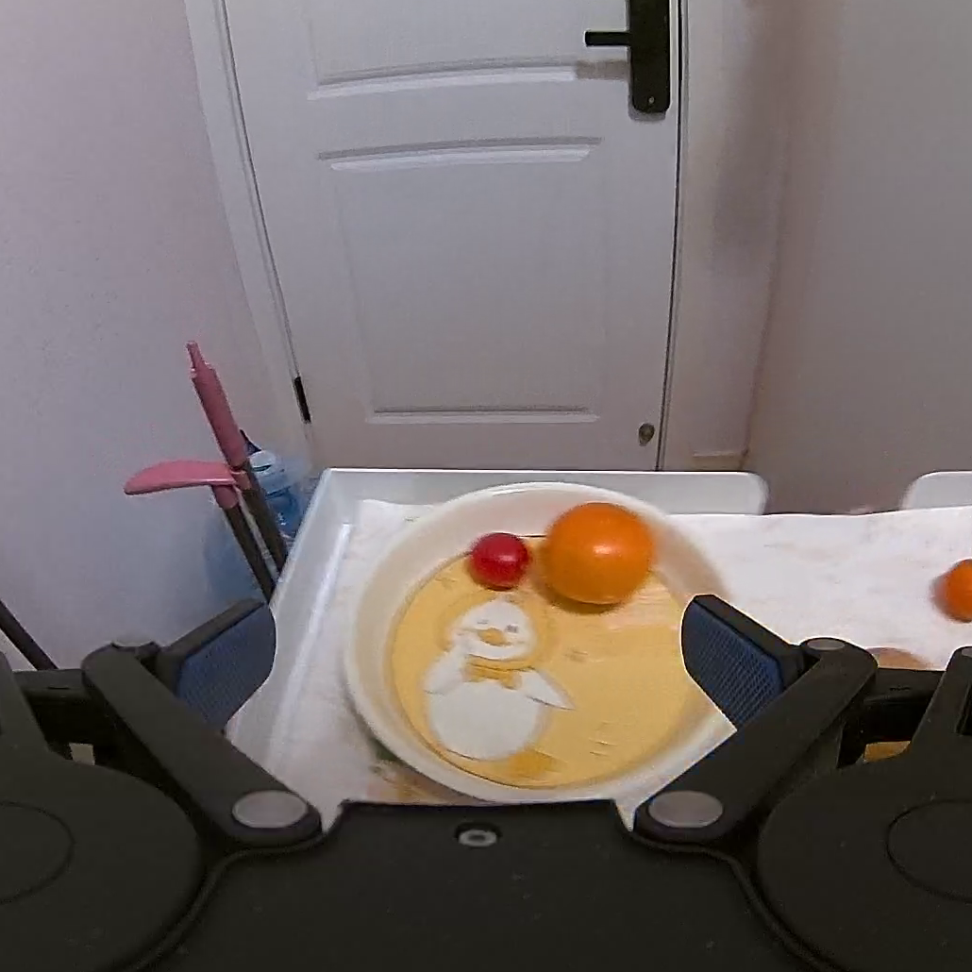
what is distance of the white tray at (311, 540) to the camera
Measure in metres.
Approximately 0.388 m.

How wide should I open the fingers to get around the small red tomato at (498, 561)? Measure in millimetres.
Maybe 32 mm.

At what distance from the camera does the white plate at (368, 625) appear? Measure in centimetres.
Maybe 34.9 cm.

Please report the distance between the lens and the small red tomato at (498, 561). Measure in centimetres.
Maybe 37.6 cm.

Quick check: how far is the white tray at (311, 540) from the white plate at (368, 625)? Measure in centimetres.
About 6.7 cm.

